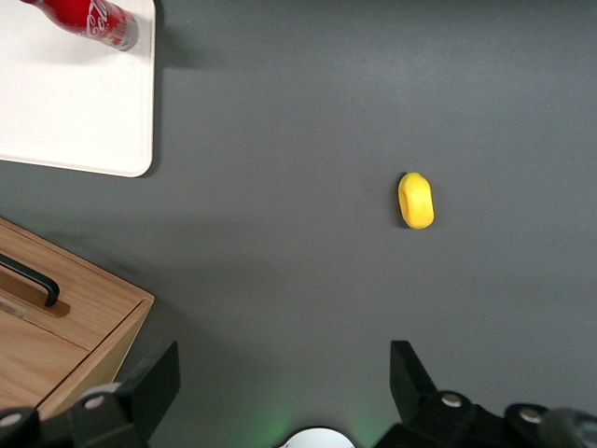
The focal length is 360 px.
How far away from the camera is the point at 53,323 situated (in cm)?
44.2

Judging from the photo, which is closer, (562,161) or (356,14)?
(356,14)

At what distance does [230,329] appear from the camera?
61.0 centimetres

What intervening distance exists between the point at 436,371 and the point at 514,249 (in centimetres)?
25.1

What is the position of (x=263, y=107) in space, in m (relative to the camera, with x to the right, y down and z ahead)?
(-0.056, -0.167, 0.515)

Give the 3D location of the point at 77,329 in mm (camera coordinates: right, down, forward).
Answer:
(-286, 134, 453)

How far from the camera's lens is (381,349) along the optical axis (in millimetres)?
624

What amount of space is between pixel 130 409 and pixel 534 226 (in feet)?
2.047

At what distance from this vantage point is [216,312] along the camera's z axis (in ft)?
1.975

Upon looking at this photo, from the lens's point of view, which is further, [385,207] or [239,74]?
[385,207]

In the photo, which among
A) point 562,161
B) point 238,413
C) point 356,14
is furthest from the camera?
point 238,413

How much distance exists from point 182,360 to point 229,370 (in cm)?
8.5

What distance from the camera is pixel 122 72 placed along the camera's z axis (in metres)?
0.500

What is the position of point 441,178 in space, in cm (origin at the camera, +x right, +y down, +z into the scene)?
(21.0, -6.9, 54.3)

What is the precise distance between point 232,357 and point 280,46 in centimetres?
50.4

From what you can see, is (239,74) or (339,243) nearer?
(239,74)

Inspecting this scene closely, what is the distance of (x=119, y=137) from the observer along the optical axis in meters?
0.523

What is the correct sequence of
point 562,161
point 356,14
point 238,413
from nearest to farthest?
1. point 356,14
2. point 562,161
3. point 238,413

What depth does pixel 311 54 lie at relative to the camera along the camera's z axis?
1.628 feet

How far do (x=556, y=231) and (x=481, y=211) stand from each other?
13.0cm

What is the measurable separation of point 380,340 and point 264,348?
200mm

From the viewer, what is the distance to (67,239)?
565 millimetres

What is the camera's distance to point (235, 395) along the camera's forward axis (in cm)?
64.8
